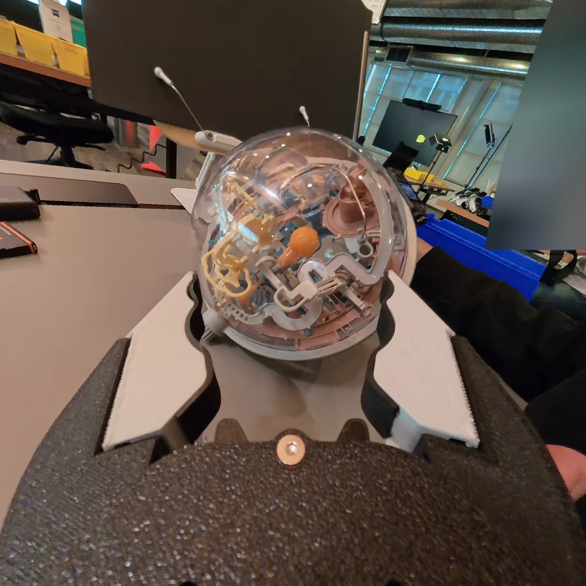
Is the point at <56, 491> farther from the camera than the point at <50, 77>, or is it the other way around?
the point at <50, 77>

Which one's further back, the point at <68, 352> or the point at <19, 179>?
the point at <19, 179>

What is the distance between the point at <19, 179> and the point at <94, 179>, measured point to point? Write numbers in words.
one hundred one millimetres

